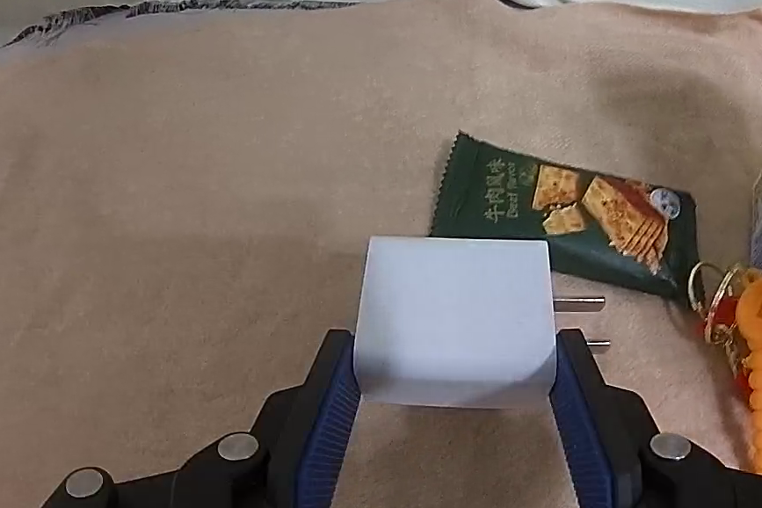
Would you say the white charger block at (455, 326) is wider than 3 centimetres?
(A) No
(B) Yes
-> B
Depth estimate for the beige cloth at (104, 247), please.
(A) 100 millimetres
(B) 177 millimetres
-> B
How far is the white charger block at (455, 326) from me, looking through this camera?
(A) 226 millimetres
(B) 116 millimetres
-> B
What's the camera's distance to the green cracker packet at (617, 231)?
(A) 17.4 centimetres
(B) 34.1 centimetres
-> A
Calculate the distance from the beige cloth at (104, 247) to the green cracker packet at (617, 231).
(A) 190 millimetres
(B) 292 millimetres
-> A
